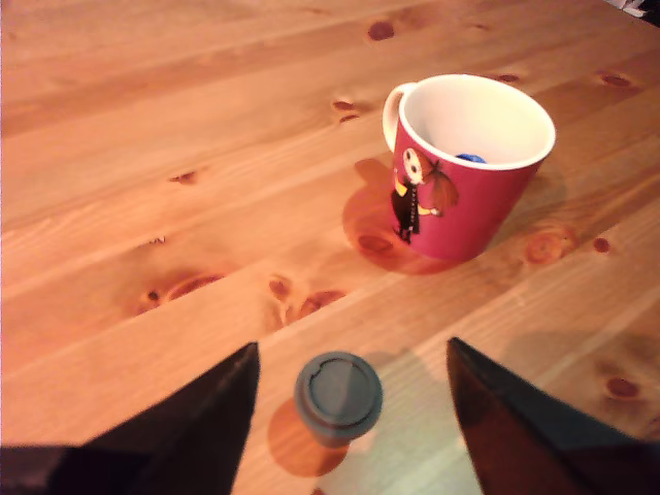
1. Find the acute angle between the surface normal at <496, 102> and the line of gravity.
approx. 71 degrees
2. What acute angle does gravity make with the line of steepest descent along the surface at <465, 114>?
approx. 16 degrees
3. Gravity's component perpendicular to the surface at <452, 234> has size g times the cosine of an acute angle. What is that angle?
approx. 84 degrees
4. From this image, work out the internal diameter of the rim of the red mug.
approx. 0.08 m
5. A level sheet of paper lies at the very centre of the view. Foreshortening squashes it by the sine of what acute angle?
approx. 50 degrees
